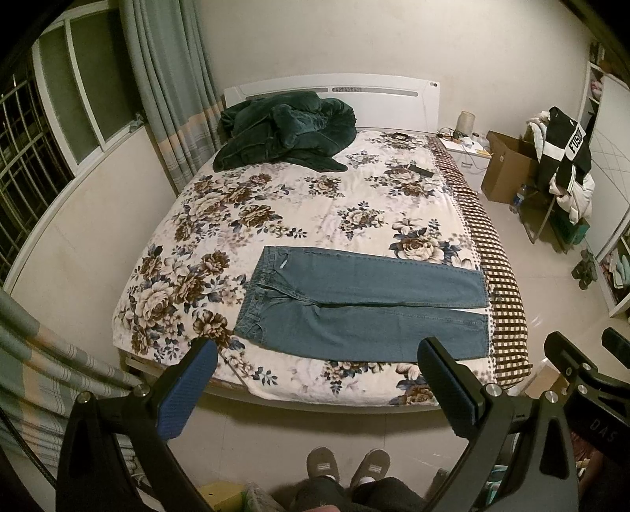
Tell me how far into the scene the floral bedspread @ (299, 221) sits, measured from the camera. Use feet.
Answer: 3.5
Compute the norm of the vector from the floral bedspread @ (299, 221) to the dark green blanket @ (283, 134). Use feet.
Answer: 2.2
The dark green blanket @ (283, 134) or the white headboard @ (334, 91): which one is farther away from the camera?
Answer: white headboard
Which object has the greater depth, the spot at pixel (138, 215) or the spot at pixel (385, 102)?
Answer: spot at pixel (385, 102)
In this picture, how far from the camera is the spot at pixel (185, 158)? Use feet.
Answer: 4.8
